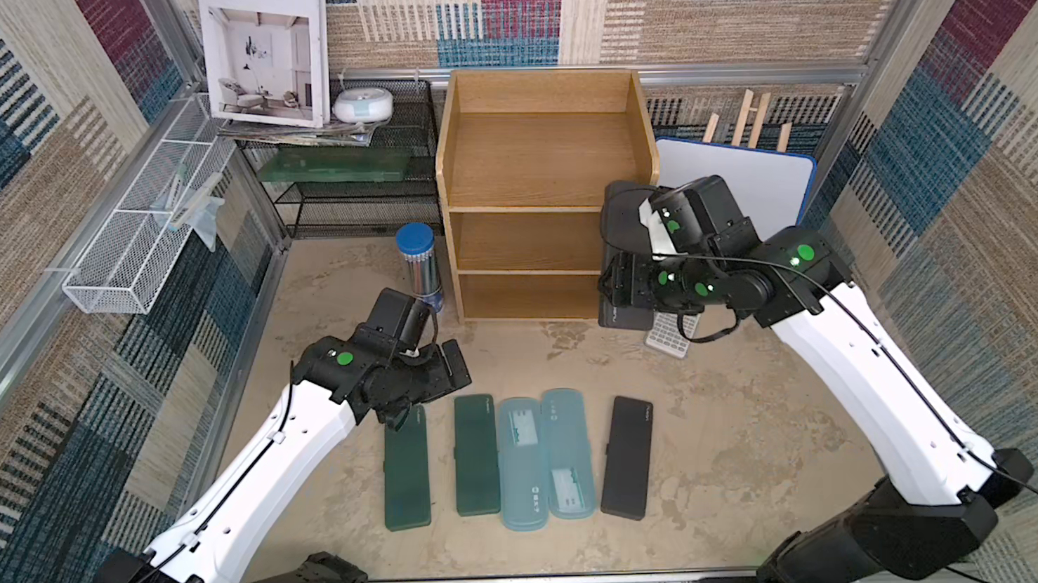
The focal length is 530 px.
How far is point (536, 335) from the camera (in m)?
1.056
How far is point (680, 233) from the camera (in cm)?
52.0
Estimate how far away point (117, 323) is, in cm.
76.5
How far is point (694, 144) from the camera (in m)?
1.008
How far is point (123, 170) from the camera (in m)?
0.774
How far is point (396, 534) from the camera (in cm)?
82.4
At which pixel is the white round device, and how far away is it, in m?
(352, 105), 0.873 m
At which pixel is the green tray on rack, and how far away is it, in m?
(289, 164), 1.008 m
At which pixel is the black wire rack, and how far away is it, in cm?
(394, 182), 95.9 cm
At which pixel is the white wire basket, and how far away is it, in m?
(118, 272), 0.707 m
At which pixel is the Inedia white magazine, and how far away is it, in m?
(266, 18), 0.795 m
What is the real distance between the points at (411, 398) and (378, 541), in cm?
30.4
